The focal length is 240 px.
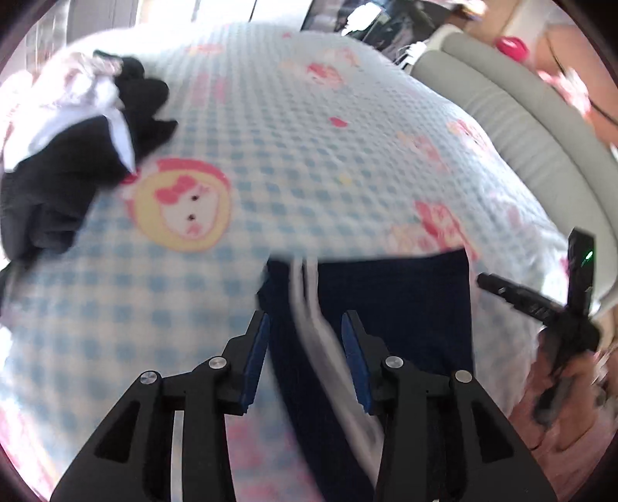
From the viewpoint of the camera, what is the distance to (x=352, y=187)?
30.6 cm

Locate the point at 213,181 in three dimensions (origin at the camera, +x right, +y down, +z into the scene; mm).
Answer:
(-94, -79, 228)

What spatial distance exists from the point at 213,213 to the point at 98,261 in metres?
0.117

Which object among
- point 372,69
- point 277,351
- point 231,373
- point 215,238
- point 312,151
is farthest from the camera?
point 372,69

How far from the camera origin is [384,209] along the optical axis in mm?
308

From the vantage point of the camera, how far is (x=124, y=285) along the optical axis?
0.145 meters

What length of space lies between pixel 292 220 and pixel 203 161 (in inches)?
4.83

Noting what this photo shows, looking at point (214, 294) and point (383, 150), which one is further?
point (383, 150)

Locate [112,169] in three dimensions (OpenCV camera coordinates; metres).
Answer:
(-0.200, -0.092, 0.177)

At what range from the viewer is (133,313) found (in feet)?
0.455

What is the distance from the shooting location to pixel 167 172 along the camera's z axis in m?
0.212

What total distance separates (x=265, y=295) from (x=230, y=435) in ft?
0.366

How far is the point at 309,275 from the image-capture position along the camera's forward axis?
21.0cm

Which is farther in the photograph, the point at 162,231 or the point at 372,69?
the point at 372,69

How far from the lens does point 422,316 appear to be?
0.227 metres

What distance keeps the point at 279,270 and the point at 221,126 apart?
226mm

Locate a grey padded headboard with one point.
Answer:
[521, 116]

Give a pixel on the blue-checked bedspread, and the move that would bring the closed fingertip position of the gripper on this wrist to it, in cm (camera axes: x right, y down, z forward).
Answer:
[309, 128], offset (0.8, -24.5, 22.1)

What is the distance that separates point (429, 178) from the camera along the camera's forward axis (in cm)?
43.1
